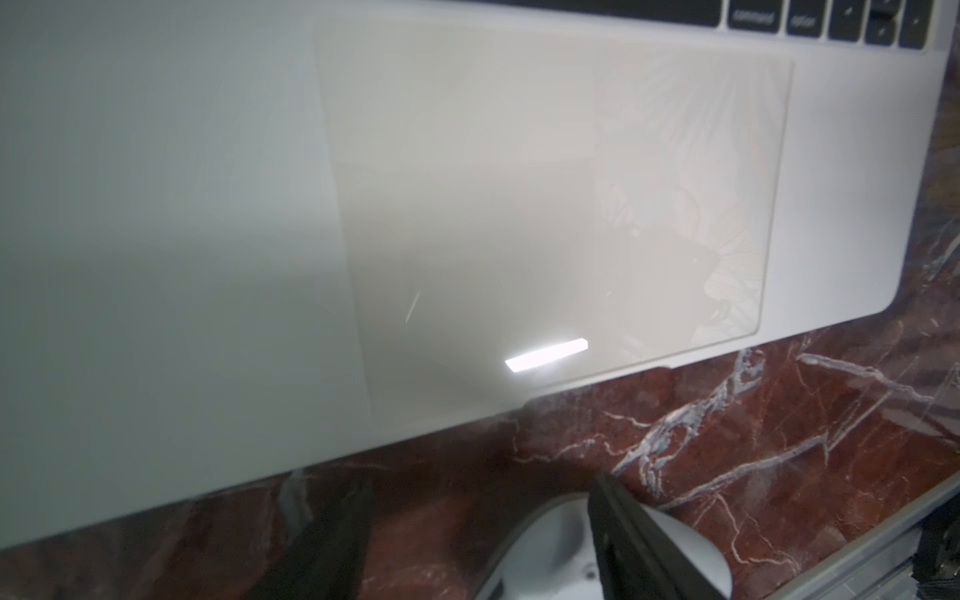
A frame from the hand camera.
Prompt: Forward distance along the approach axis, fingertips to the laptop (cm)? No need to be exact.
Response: approx. 1 centimeter

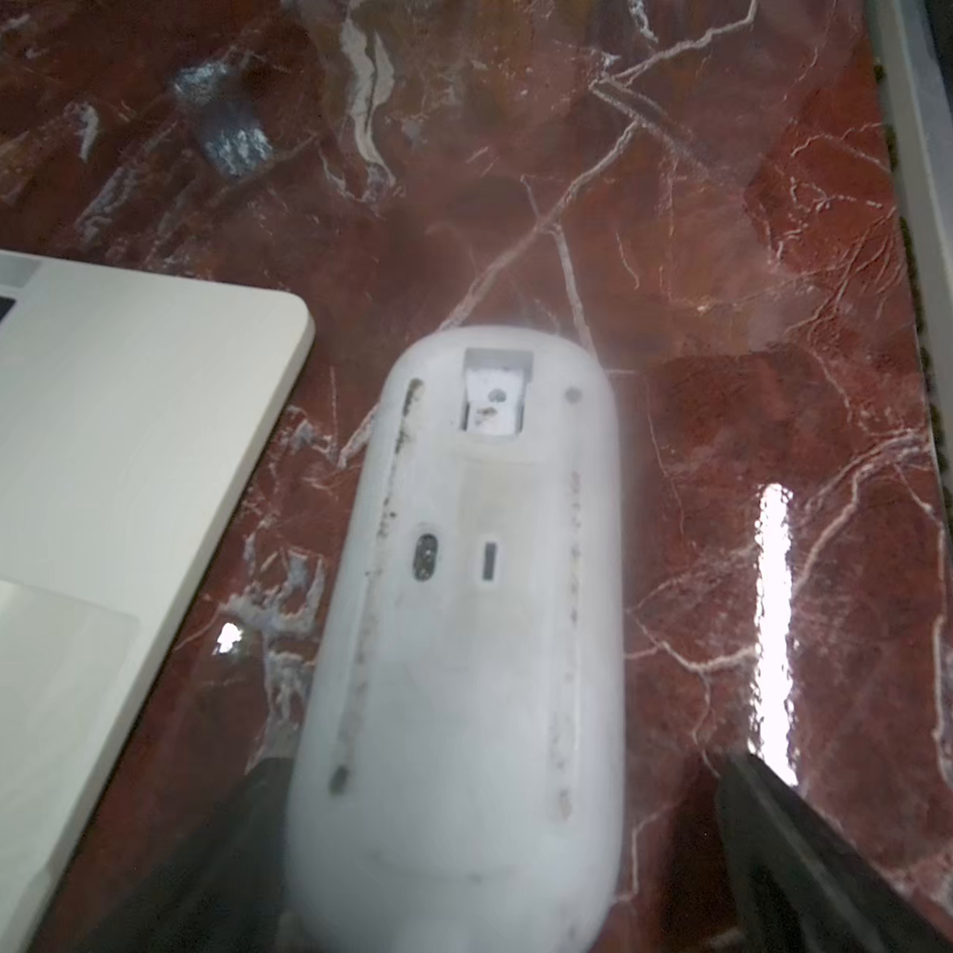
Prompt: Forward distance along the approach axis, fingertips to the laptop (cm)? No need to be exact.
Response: approx. 7 centimeters

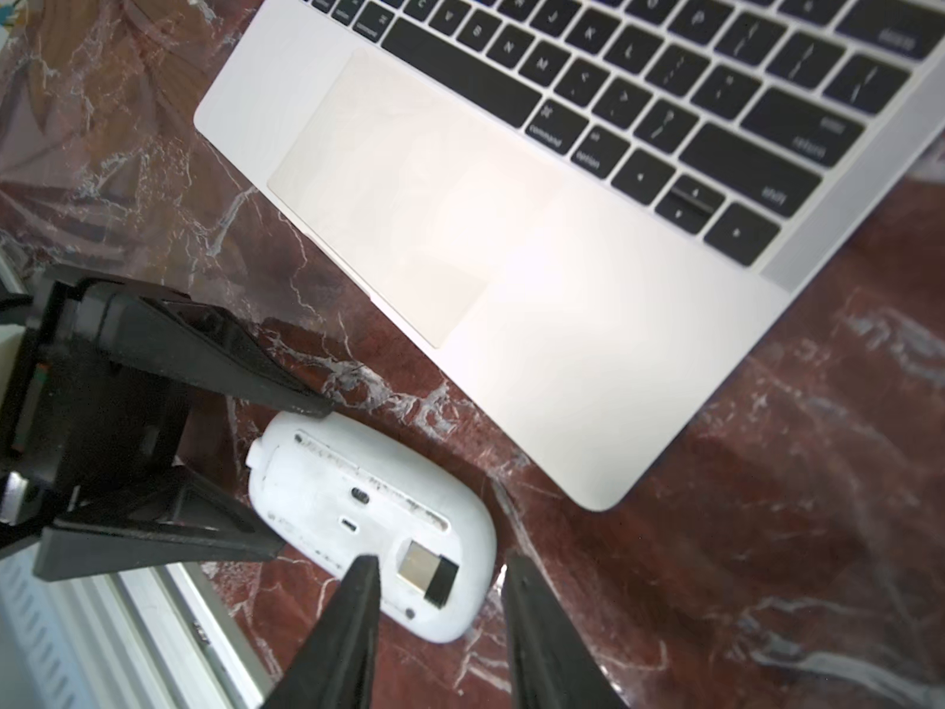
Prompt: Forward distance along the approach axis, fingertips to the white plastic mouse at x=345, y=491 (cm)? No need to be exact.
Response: approx. 5 centimeters

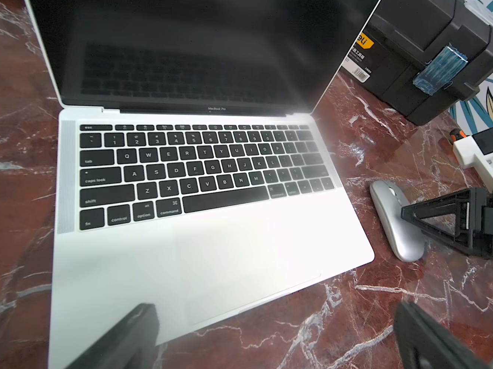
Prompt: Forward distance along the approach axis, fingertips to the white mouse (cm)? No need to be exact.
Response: approx. 20 centimeters

